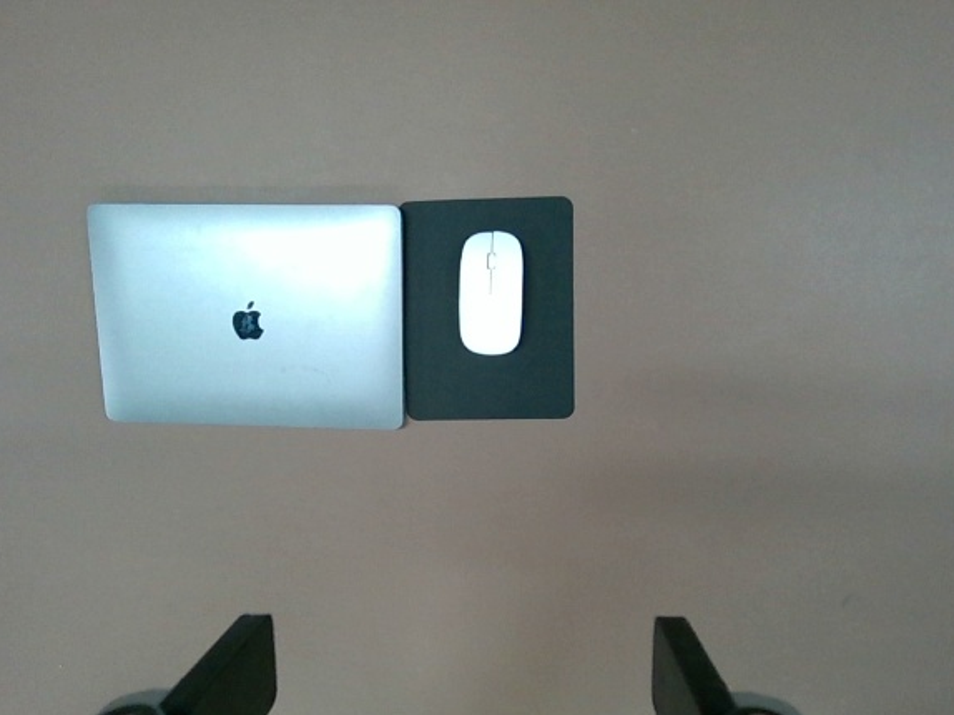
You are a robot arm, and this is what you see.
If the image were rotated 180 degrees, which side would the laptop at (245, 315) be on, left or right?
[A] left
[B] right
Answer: [B]
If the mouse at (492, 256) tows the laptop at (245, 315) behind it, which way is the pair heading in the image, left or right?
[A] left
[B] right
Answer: [B]
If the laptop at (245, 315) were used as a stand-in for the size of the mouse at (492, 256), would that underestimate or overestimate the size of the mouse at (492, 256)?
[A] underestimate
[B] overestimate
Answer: [B]
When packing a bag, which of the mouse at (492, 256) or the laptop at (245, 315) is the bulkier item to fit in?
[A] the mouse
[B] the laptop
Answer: [B]
